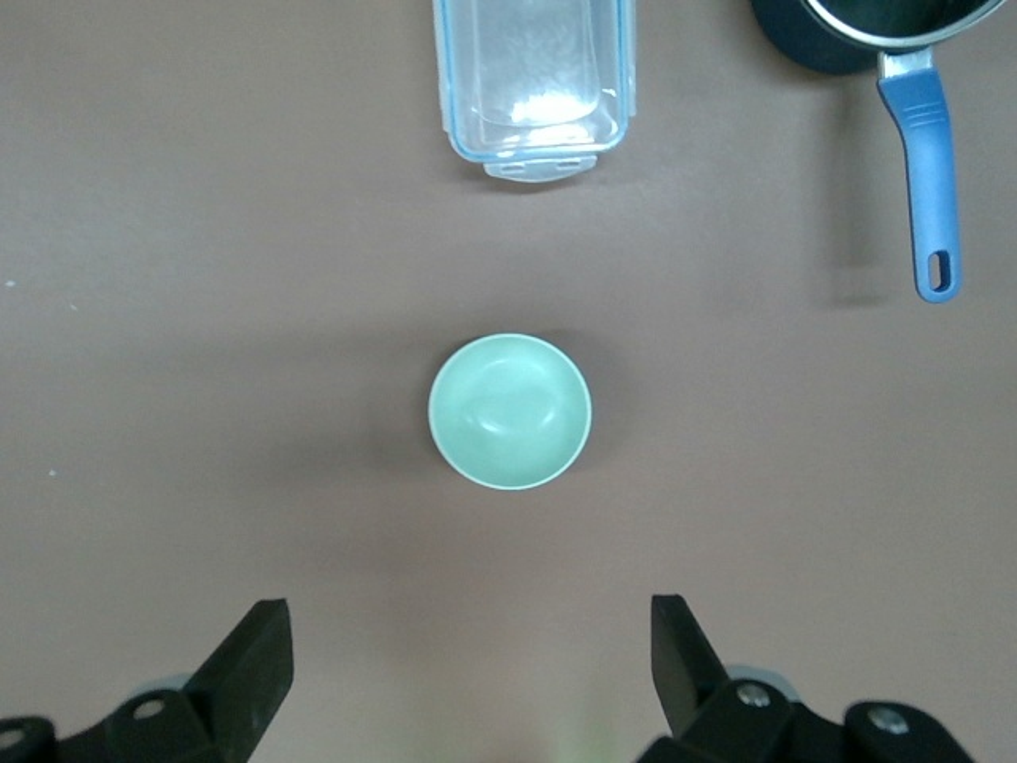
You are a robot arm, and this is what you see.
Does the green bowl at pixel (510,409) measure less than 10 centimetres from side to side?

nope

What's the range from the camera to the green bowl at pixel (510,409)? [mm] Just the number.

557

